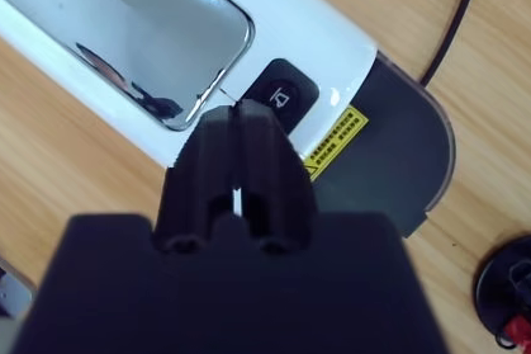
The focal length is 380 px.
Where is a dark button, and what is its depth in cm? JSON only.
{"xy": [283, 88], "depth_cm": 13.4}
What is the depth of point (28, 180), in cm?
39.3
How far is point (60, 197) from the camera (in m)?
0.391
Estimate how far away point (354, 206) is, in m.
0.186
